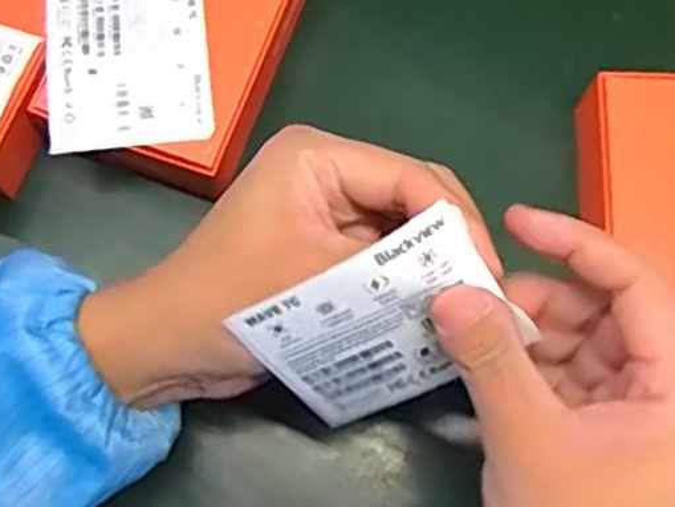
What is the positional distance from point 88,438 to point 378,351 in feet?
0.34

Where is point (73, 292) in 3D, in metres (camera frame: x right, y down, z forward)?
(-0.096, 0.014, 0.316)

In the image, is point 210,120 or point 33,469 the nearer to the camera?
point 33,469

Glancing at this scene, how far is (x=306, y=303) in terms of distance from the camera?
270 millimetres

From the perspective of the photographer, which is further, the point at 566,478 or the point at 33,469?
the point at 33,469

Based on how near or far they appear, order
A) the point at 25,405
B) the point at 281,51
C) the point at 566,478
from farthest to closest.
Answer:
the point at 281,51
the point at 25,405
the point at 566,478

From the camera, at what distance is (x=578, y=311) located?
11.88 inches

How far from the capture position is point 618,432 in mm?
257

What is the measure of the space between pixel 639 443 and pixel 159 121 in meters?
0.24

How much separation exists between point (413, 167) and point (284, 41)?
0.17 meters

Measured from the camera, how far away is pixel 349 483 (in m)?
0.39

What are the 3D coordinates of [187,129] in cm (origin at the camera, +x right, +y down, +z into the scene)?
(-6.7, -5.5, 38.8)

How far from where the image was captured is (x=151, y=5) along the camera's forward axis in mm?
402

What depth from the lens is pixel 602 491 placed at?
25.2 centimetres

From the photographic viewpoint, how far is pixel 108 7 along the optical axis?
40.2 centimetres

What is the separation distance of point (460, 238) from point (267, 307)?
0.06m

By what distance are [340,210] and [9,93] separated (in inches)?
7.23

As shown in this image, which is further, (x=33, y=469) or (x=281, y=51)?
(x=281, y=51)

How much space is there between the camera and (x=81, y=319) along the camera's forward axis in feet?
0.99

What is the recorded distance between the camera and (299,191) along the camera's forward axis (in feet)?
0.94

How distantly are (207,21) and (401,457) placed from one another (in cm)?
21.7

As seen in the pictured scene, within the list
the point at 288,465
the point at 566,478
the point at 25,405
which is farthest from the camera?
the point at 288,465

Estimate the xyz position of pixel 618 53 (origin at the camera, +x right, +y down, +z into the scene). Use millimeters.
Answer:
(139, -99, 431)
